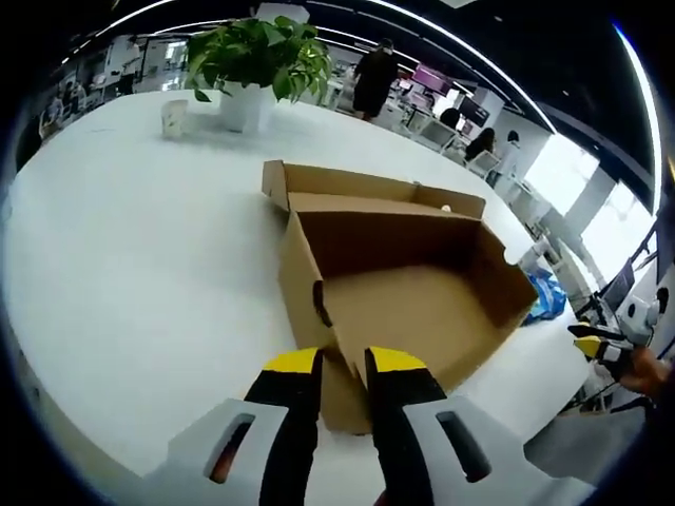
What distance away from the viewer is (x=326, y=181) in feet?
1.035

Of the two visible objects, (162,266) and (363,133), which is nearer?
(162,266)

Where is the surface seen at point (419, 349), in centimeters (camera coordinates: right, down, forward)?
(7.5, 10.2, 20.4)

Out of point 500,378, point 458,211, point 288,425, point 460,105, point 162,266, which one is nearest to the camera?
point 288,425

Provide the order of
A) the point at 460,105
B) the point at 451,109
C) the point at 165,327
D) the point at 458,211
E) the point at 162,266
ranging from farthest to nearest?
the point at 460,105, the point at 451,109, the point at 458,211, the point at 162,266, the point at 165,327

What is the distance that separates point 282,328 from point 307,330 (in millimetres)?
54

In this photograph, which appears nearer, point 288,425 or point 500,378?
point 288,425

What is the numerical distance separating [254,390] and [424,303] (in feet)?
0.759

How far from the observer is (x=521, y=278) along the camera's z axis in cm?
23.8

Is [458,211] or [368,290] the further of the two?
[458,211]

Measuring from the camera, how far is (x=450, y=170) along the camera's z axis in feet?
2.769

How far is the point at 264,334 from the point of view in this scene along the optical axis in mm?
174

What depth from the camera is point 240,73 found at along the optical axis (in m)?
0.293

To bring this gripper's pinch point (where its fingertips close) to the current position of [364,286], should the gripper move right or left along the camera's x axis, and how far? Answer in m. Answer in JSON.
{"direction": "right", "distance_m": 0.023}

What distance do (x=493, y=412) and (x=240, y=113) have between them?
0.700 m

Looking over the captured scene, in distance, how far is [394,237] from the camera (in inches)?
9.43

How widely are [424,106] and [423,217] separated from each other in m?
3.535

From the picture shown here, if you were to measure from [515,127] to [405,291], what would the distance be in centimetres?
698.6

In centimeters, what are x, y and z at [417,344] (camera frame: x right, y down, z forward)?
(7.4, 9.8, 21.0)

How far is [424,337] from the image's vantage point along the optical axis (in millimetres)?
219

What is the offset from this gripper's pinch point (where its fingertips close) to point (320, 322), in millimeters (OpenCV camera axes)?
(-12, -9, 0)

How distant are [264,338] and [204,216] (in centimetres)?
17.2

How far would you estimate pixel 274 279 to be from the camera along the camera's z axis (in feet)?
0.708

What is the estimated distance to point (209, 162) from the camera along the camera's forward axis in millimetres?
315

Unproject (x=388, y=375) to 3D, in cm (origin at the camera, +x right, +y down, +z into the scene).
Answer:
(1.8, 5.1, 8.0)

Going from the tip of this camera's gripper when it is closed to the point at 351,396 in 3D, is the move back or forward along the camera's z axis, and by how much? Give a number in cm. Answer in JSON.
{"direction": "back", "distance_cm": 2.9}

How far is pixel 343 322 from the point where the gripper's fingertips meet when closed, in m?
0.080
